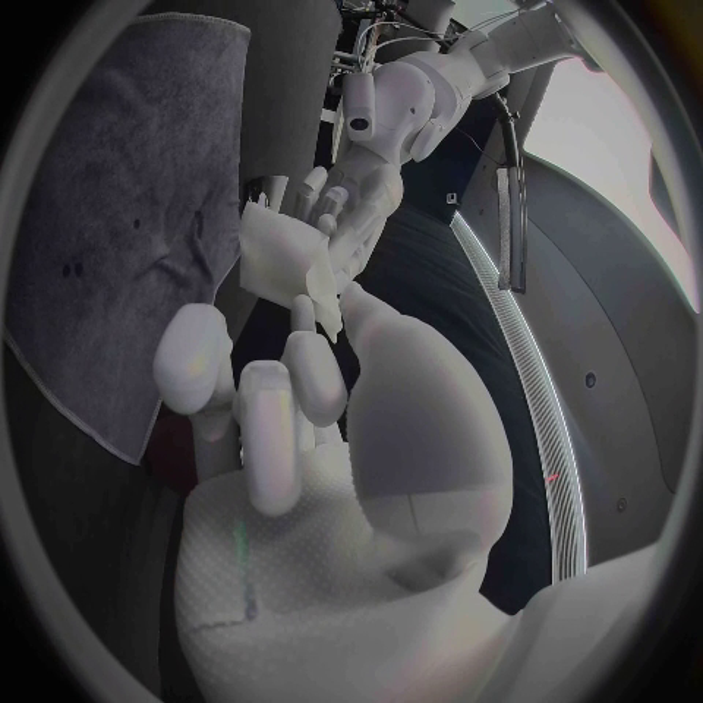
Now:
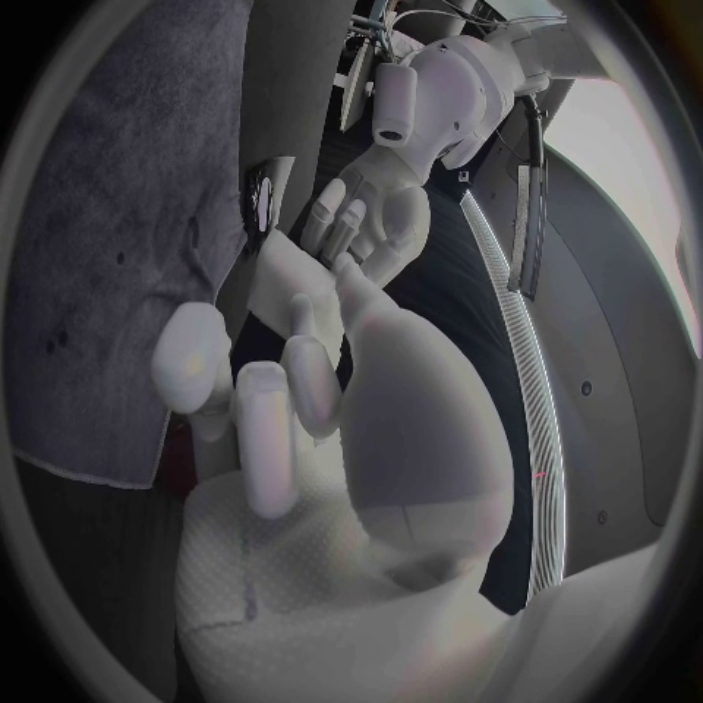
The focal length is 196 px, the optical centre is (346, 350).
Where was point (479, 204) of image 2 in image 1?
[468, 221]
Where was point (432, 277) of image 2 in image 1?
[427, 294]
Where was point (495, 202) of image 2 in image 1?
[483, 217]
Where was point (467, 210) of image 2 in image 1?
[457, 229]
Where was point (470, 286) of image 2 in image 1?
[465, 300]
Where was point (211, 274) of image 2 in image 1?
[212, 268]
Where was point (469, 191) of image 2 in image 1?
[457, 211]
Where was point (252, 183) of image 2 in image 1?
[250, 194]
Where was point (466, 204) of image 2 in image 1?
[455, 224]
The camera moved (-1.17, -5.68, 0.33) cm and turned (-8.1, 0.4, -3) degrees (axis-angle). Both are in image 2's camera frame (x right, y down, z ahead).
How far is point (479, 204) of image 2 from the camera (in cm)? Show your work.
Match in image 1: (468, 221)
Lens distortion: too large to triangulate
Depth by eye ≈ 166.7 cm
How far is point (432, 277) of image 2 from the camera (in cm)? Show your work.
Match in image 1: (427, 294)
Lens distortion: too large to triangulate
Depth by eye ≈ 114.4 cm
